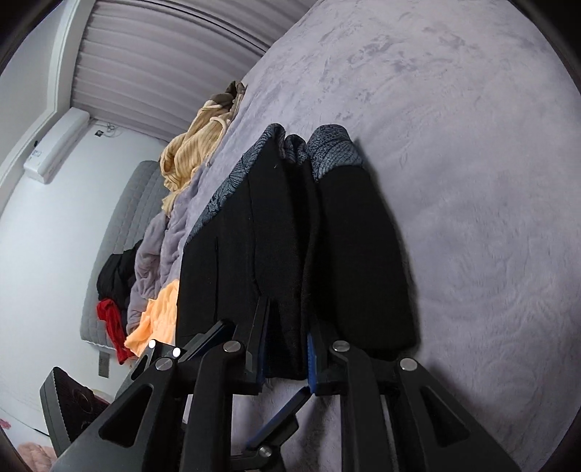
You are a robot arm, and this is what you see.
Operator: What distance separates pixel column 220, row 424 from the camera, in inches? Answer in a sentence.
Robot: Along the camera's viewing axis, pixel column 220, row 424 is 1.7 in out.
Operator: Can you tell how far pixel column 263, row 271 is from the camera, in inches? Answer in a sentence.
Robot: From the viewpoint of this photo, pixel column 263, row 271 is 5.2 in away.
Operator: Determine whether pixel column 137, row 288 is positioned at a distance of less than 60 in from the camera. Yes or no?
Robot: yes
Operator: What distance is pixel column 353, row 86 from the camera at, in inches? Answer in a sentence.
Robot: Pixel column 353, row 86 lies at roughly 7.4 in from the camera.
Operator: How far away does pixel column 243, row 254 sit from the point where this was shot, in inches? Answer in a sentence.
Robot: The camera sees pixel column 243, row 254 at a depth of 6.3 in.
Operator: Along the viewing direction, how far away is pixel column 199, row 131, in inches? Answer in a sentence.
Robot: The estimated depth of pixel column 199, row 131 from the camera is 33.9 in.
Operator: What is the direct line distance between pixel column 137, row 288 and pixel column 199, row 131, in inches? Answer in a sentence.
Robot: A straight line from pixel column 137, row 288 to pixel column 199, row 131 would be 31.4 in long.
Operator: Please report the distance between the lens and pixel column 282, row 107. I need it in inches. Answer in a sentence.
Robot: The depth of pixel column 282, row 107 is 13.4 in.
